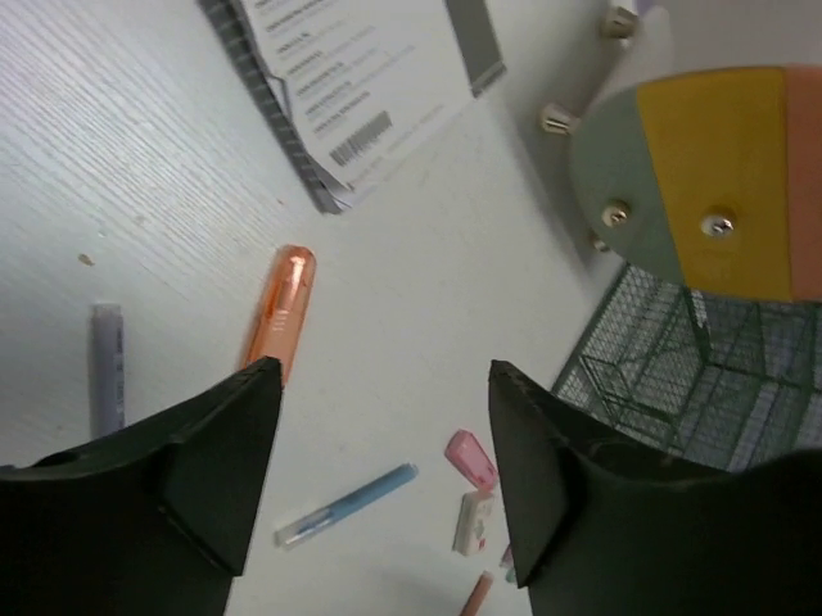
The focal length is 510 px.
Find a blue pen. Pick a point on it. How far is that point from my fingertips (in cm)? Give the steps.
Where the fingertips would meet: pixel (383, 369), depth: about 14.9 cm
Blue pen: pixel (306, 526), depth: about 33.9 cm
Ahead = object depth - fingertip depth = 33.9 - 14.9 = 19.0 cm
Right of the fingertips: about -5.9 cm
Down from the fingertips: about 12.8 cm
Distance = sqrt(ahead^2 + right^2 + down^2) = sqrt(19.0^2 + (-5.9)^2 + 12.8^2) = 23.7 cm
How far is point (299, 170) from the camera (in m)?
0.289
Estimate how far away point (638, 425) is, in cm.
65.6
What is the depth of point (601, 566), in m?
0.066
